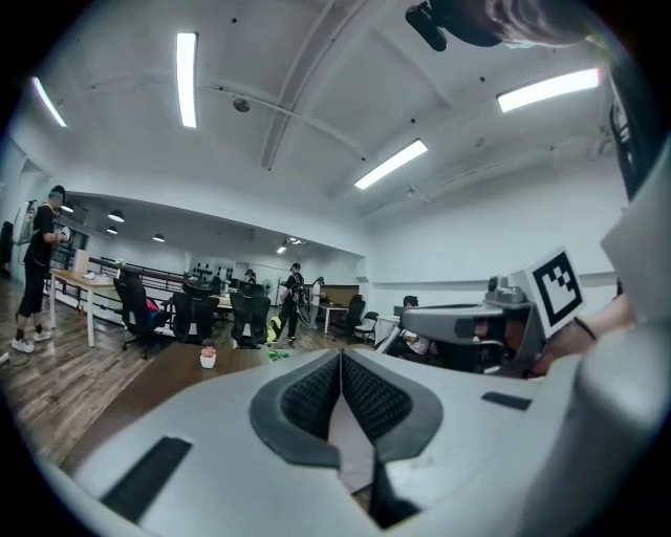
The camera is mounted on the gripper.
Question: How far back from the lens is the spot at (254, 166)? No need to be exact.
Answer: About 2.64 m.

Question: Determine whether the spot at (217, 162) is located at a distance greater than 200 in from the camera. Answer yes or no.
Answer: No.

